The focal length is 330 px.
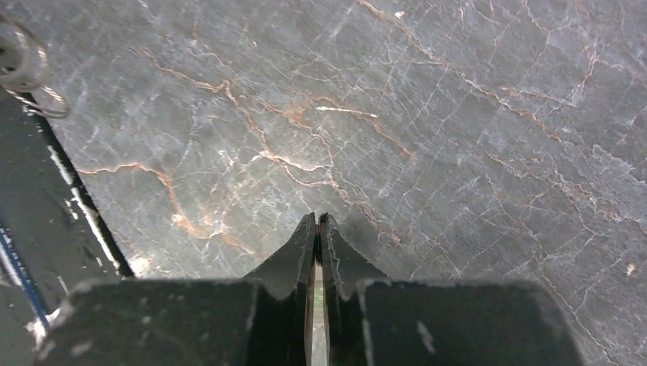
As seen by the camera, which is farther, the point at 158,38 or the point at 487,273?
the point at 158,38

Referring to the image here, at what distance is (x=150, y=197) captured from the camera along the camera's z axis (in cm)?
19.7

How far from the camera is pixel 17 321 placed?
203mm

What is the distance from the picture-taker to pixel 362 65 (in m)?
0.178

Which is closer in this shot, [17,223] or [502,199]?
[502,199]

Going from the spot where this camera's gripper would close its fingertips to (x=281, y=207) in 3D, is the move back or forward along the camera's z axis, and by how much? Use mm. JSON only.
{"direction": "forward", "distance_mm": 33}

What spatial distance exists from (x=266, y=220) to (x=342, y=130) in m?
0.065

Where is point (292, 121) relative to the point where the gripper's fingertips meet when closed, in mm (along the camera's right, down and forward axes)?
(-15, -52, 34)

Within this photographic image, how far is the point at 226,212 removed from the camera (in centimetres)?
18.8

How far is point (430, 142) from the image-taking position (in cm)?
17.1

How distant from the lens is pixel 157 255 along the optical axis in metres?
0.195

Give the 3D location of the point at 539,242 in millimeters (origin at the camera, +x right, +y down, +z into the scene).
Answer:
(107, 28, 160)

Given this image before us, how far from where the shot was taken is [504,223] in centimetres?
16.3

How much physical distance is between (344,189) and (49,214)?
0.618 feet

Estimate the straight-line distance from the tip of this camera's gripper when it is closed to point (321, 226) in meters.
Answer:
0.021

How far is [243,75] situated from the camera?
19.0 centimetres

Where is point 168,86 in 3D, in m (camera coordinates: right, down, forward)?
(-0.092, -0.059, 0.198)

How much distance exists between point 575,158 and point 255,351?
0.600 ft

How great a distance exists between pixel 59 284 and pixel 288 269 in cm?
20.2

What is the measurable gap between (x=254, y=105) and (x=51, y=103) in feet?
0.456

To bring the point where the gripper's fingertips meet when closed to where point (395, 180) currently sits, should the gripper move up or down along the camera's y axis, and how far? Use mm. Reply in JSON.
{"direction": "up", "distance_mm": 19}

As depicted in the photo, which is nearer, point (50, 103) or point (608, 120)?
point (608, 120)

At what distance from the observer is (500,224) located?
0.536 ft

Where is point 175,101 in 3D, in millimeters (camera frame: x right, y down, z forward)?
(-88, -49, 197)

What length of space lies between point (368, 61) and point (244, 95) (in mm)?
72
